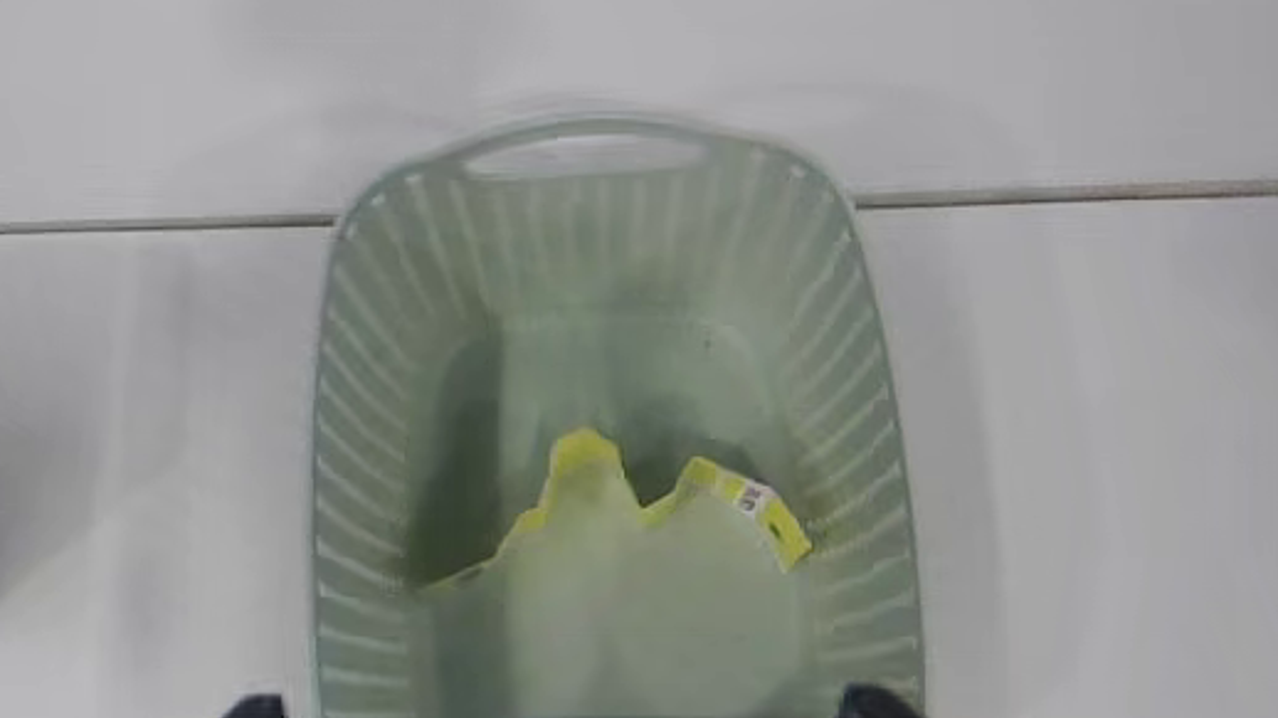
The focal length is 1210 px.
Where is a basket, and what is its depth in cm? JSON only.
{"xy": [376, 544], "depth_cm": 35.7}
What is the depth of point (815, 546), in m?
0.37
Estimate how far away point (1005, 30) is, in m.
0.43
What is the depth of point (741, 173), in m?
0.34
